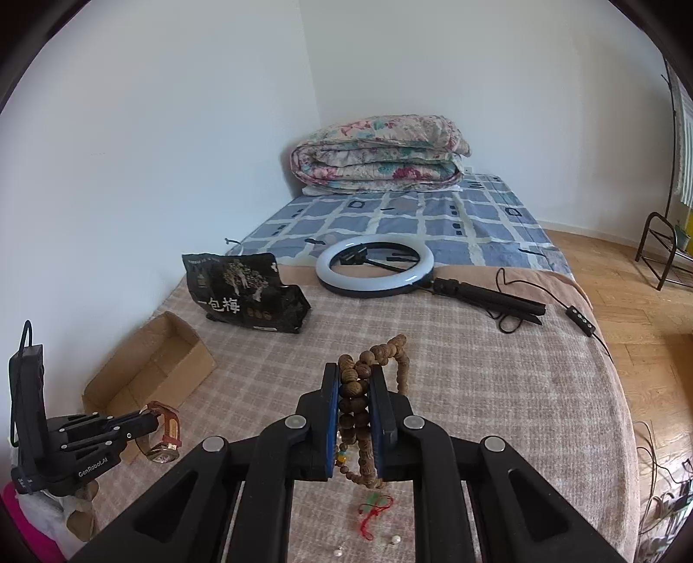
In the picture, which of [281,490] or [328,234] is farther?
[328,234]

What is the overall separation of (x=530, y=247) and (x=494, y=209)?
30.1 centimetres

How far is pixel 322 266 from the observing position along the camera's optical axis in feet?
1.80

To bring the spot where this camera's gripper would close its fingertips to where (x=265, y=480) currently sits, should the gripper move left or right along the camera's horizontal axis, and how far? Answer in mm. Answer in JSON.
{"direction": "left", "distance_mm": 21}

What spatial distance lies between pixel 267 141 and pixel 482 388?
110.8cm

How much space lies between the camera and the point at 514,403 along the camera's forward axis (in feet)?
0.90

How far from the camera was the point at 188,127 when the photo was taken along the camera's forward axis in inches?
21.56

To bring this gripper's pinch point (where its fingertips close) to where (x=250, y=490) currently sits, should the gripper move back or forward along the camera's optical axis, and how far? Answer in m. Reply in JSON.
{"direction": "back", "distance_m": 0.083}

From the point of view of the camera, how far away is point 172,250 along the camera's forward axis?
602 millimetres

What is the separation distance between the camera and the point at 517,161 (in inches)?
44.42

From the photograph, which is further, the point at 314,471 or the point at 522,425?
the point at 522,425

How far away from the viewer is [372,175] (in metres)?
1.01

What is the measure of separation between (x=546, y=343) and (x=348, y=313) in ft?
1.11

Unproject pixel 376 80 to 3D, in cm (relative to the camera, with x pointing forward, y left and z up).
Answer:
(107.4, -15.0, 119.3)

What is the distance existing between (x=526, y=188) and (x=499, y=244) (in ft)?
3.37

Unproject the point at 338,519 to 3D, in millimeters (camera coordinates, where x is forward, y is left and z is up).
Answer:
(207, 11, -225)

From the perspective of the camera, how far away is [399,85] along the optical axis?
3.487 ft

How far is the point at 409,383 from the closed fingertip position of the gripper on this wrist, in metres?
0.23

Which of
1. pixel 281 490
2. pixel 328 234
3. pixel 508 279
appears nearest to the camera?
pixel 281 490

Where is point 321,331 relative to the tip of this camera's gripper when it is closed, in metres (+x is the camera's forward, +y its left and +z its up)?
(0.303, 0.045, -0.014)

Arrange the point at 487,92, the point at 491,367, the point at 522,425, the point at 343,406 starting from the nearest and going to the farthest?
the point at 343,406, the point at 522,425, the point at 491,367, the point at 487,92

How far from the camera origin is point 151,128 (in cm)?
43.4

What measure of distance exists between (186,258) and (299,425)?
1.575 feet

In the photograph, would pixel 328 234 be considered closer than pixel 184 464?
No

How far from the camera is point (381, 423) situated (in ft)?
0.24

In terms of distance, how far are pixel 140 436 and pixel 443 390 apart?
347 mm

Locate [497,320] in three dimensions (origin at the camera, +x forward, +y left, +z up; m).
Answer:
(0.393, -0.247, -0.032)
